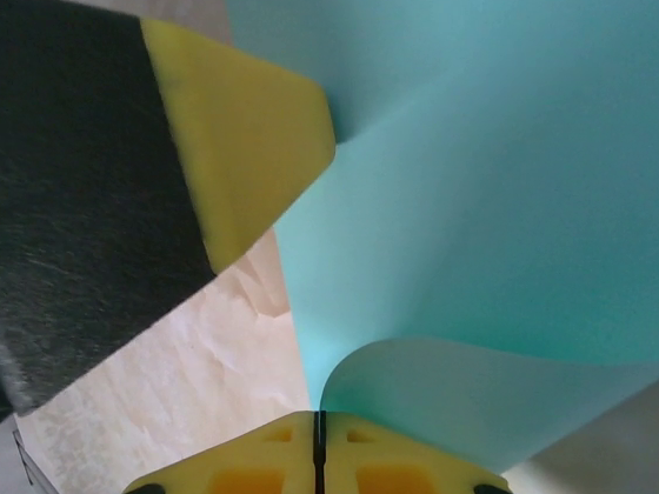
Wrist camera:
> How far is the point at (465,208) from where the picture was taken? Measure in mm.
84 mm
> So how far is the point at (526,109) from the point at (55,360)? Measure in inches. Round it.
3 in
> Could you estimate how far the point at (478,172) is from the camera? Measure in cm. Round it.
8 cm
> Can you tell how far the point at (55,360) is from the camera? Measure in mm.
62 mm
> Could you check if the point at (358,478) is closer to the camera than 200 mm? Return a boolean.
true
